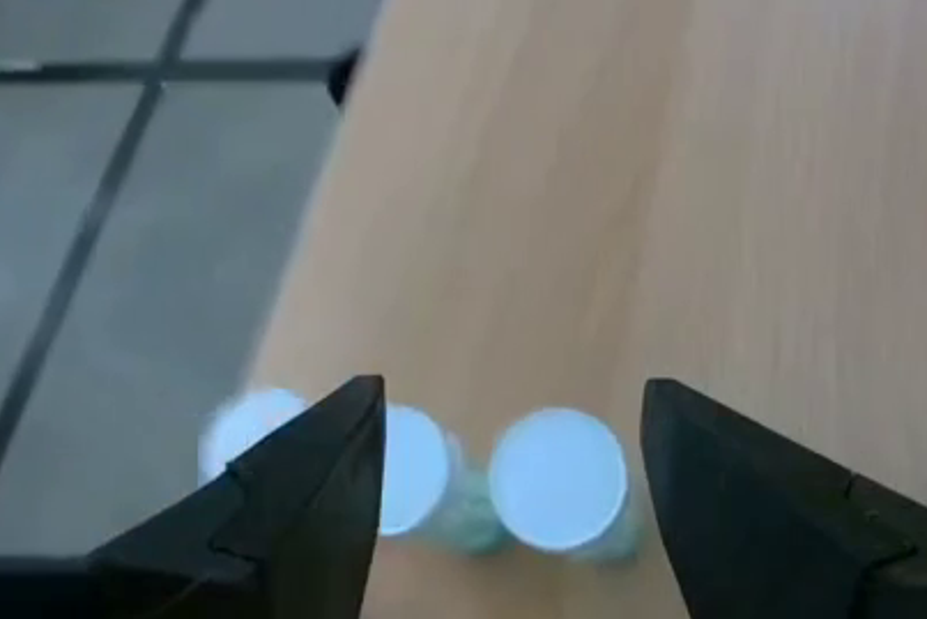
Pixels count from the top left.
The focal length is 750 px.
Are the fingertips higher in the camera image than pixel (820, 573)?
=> Yes.
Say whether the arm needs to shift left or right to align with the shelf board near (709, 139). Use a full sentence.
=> Relative to my fingers, the shelf board near (709, 139) is on my right.
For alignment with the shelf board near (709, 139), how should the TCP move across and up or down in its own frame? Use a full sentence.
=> Aligning the claw with the shelf board near (709, 139) in gripper coordinates takes 2.4 inches right and 0.8 inches up.
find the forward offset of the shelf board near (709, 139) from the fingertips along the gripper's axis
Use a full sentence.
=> Depth-wise, along the approach, the shelf board near (709, 139) lies in front of the fingers by 4.7 inches.
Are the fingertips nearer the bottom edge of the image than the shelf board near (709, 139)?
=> Yes.
